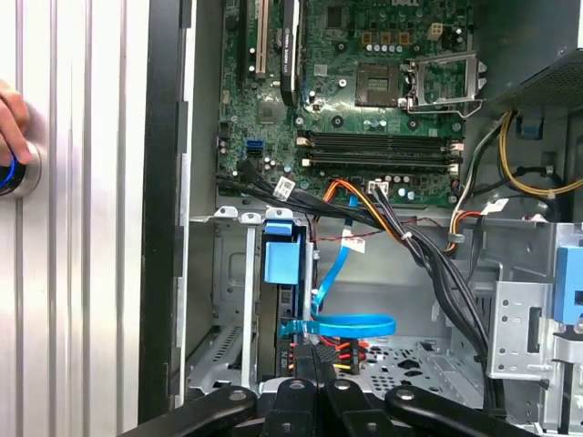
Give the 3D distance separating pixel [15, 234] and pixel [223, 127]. approx 274 mm
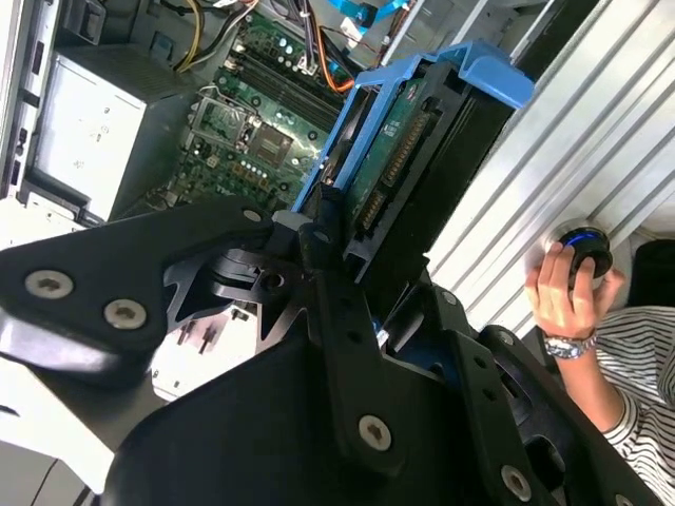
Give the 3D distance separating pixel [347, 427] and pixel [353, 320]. approx 27 mm
